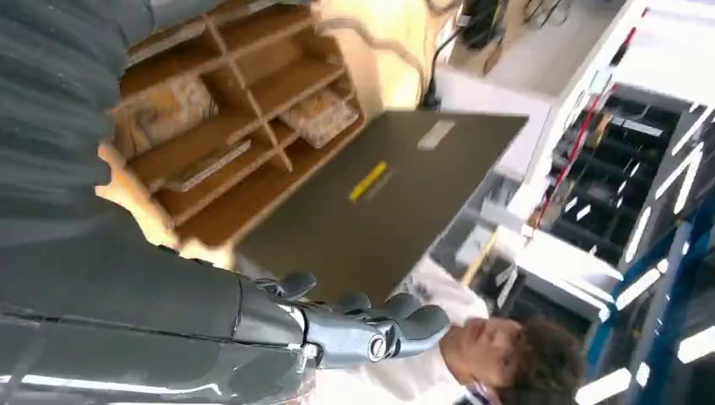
Q1. Which has the lower depth value, pixel x=212, y=111 or pixel x=120, y=123?
A1. pixel x=120, y=123

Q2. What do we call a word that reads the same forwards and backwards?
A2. A palindrome

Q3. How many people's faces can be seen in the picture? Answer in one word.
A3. One

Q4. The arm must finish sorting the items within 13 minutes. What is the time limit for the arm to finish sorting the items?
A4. The time limit is 13 minutes.

Q5. Which is at less depth: the box seen at x=319, y=120 or pixel x=164, y=107?
A5. pixel x=164, y=107

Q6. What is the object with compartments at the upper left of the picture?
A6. It is a brown wooden shelf unit divided into compartments.

Q7. Next, the distance between pixel x=314, y=39 and the box seen at x=319, y=120.
A7. approx. 83 mm

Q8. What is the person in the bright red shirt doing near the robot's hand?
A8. The person's shirt is white, not red, and it isn't clear what they are doing.

Q9. distance camera pixel x=140, y=171
A9. approx. 268 mm

